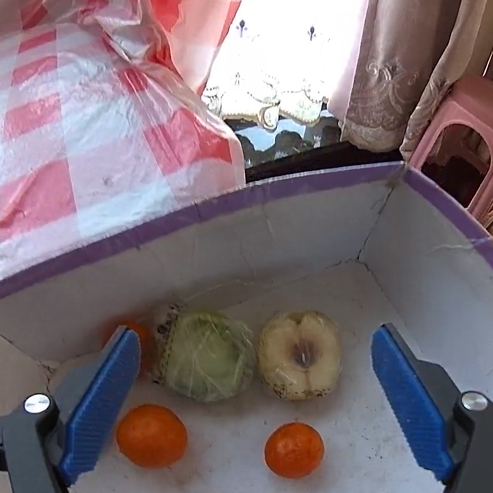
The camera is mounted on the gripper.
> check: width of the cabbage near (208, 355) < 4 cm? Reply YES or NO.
NO.
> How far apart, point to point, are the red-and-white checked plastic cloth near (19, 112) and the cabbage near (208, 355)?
26.0 cm.
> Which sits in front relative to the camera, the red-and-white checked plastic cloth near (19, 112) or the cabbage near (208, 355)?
The cabbage.
